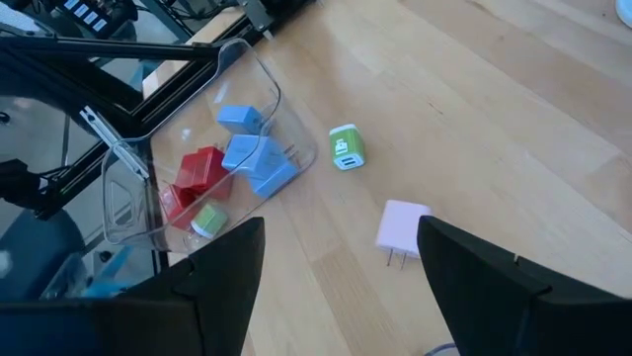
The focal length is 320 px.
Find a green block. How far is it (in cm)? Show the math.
Location: (347, 146)
Edges: (343, 125), (350, 168)
Apparent size = √((350 − 343)² + (168 − 125)²) = 44 px
True size ≈ 4.8 cm
Distance from the camera = focal length × true size / apparent size = 320 × 4.8 / 44 = 34.9 cm
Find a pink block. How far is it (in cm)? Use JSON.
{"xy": [402, 229], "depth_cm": 28.8}
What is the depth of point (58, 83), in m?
0.500
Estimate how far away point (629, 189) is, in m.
0.245
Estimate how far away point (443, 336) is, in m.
0.260
